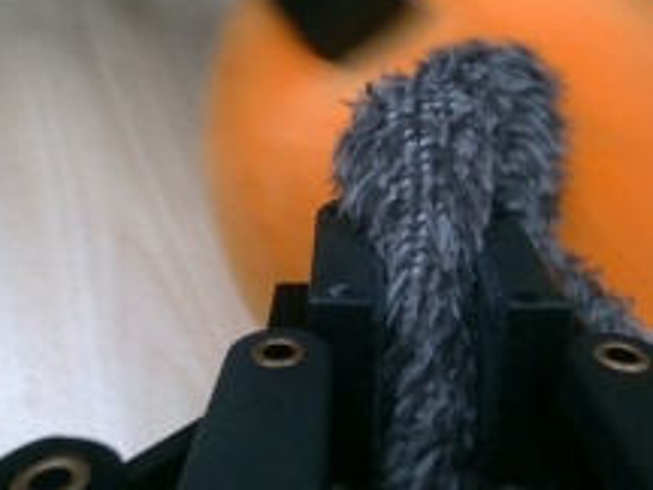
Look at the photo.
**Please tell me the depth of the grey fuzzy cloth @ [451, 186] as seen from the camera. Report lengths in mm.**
approx. 85 mm

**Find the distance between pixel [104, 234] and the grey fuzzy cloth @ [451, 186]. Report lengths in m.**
approx. 0.140 m

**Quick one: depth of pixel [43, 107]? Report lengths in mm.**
approx. 223 mm

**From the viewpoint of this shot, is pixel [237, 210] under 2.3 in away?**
no

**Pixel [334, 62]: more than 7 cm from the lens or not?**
yes

